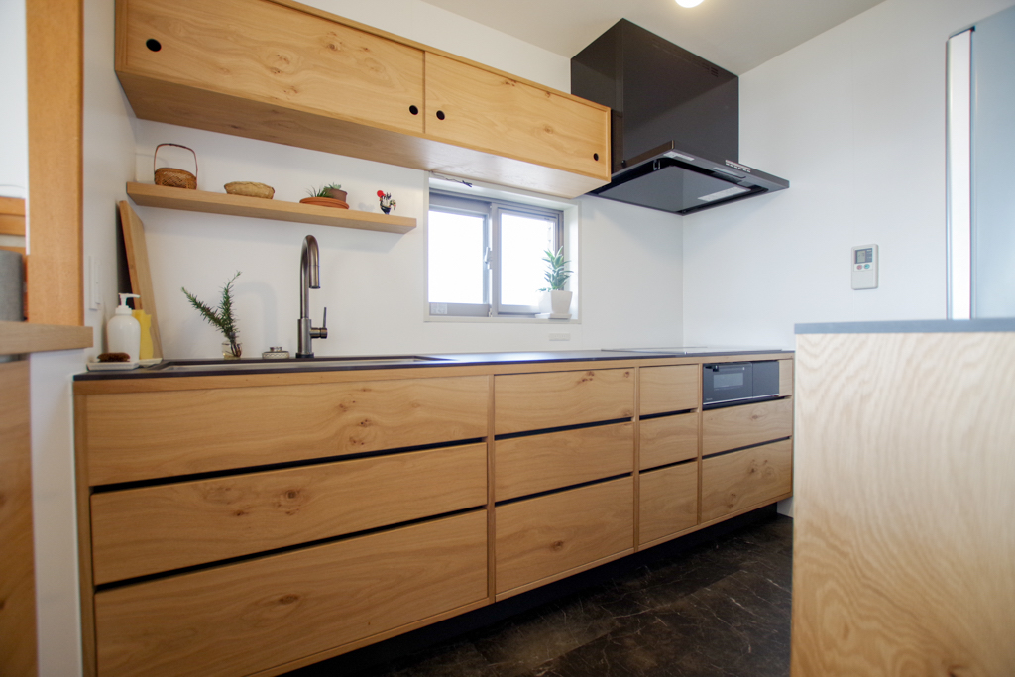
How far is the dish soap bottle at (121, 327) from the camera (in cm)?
105.4
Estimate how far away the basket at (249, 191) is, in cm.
147.2
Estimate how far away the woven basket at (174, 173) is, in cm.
136.7
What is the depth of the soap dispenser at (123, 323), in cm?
105.4
